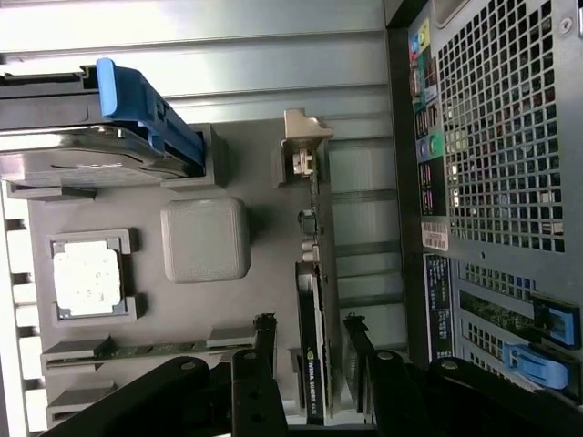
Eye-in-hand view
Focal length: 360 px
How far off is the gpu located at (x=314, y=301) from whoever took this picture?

0.190 m

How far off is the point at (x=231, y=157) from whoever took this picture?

0.263 m

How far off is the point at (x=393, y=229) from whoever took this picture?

0.270 m

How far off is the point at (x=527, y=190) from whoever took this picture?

0.147 m

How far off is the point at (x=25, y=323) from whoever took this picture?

0.263 m

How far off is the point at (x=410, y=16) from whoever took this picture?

0.236 m

